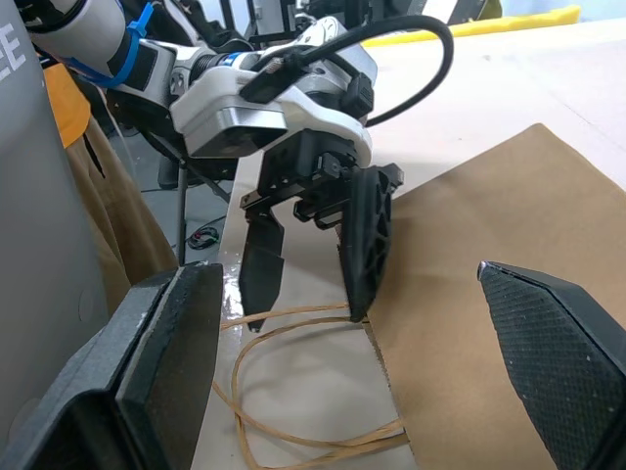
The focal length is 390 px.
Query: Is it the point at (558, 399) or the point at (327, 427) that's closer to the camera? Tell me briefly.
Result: Closer: the point at (558, 399)
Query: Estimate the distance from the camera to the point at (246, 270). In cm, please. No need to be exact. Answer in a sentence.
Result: It's roughly 21 cm from the lens.
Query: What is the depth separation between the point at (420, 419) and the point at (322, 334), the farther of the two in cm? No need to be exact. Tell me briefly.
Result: Estimated 5 cm.
